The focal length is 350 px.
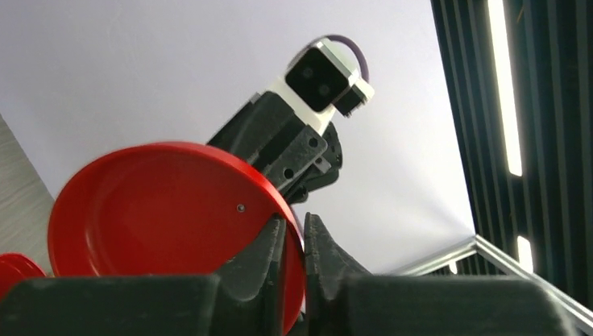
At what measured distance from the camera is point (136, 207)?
0.155 m

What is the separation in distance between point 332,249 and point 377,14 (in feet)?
2.551

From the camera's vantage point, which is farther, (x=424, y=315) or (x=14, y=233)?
(x=14, y=233)

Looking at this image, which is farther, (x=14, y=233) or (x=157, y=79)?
(x=157, y=79)

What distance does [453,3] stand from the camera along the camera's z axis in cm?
276.1

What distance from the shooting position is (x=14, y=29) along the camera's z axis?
649 mm

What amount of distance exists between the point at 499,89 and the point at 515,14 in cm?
54.0

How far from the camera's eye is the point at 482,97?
9.392 ft

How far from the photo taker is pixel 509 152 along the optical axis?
9.069 ft

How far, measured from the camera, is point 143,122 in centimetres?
73.7

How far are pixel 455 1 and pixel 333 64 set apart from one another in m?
3.016

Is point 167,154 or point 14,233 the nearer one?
point 167,154

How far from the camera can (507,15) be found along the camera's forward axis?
229.7cm

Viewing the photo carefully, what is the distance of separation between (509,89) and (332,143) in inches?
105.61

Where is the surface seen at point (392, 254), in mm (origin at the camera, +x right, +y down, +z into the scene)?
(261, 234, 936)

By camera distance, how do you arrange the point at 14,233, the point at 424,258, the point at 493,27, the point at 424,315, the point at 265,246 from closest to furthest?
1. the point at 424,315
2. the point at 265,246
3. the point at 14,233
4. the point at 424,258
5. the point at 493,27

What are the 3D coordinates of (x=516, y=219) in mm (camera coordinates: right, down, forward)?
(1955, 459, 3057)

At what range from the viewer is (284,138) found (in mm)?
254

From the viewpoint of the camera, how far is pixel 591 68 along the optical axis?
1898mm

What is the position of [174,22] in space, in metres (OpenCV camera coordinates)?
(-0.244, -0.291, 0.699)

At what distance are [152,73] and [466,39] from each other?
277.2cm

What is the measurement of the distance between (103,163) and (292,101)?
0.532 feet

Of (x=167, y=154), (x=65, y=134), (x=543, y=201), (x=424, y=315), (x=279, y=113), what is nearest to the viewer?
(x=424, y=315)
